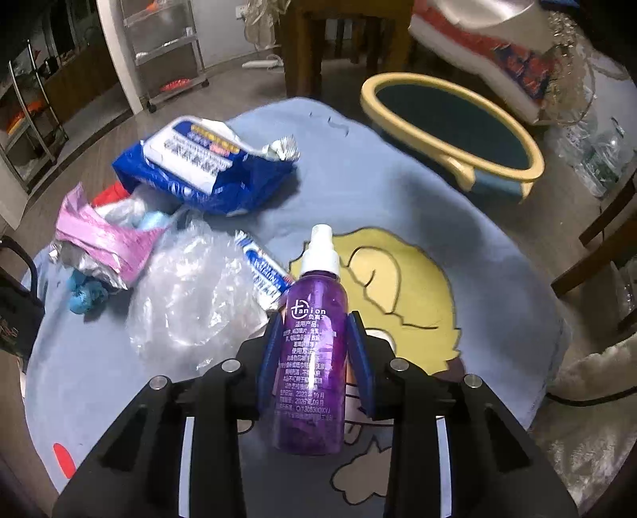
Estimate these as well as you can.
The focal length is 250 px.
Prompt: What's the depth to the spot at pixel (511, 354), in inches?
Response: Somewhere near 4.7 inches.

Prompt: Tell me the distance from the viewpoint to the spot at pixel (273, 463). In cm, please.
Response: About 10.1 centimeters from the camera.

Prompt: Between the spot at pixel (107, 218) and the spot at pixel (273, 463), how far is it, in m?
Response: 0.200 meters or so.

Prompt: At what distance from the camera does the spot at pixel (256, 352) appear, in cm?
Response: Looks like 8.5 centimeters.

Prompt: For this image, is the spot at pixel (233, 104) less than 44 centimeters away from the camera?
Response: No.

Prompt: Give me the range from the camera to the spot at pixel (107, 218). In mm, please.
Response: Approximately 133 millimeters.

